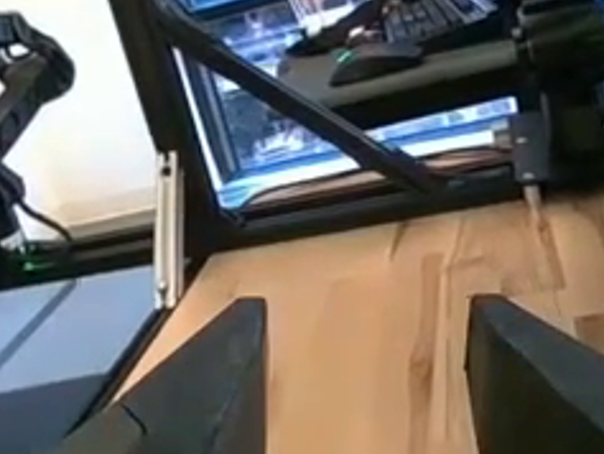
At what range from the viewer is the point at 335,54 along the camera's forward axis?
4.105 ft

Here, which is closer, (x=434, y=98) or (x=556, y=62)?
(x=556, y=62)

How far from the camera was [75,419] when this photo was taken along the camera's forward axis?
571 millimetres

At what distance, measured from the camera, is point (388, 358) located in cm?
53.8

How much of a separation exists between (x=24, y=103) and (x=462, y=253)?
19.35 inches

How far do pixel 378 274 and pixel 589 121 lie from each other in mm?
228

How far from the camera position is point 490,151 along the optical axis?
81.9 cm

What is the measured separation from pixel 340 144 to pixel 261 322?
26.17 inches

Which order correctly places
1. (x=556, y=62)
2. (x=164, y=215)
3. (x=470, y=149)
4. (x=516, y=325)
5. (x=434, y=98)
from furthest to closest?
1. (x=434, y=98)
2. (x=470, y=149)
3. (x=164, y=215)
4. (x=556, y=62)
5. (x=516, y=325)

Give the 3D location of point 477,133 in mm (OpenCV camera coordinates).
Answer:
(199, -106, 936)

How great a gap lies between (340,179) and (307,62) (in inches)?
18.87

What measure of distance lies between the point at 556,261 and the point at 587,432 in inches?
21.77

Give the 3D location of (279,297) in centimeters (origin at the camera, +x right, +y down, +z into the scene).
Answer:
(-1.9, 5.6, 67.2)

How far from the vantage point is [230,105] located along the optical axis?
84.7cm

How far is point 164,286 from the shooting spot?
725 mm

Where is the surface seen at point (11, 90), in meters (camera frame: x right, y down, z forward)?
(-0.305, -0.144, 0.856)

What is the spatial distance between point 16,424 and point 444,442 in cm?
31.3

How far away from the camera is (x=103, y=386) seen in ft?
2.000

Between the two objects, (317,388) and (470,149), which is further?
(470,149)

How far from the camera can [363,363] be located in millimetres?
544

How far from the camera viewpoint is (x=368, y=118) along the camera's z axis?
104.1 centimetres

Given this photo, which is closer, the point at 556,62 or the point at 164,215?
the point at 556,62

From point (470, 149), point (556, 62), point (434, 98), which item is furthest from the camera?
point (434, 98)
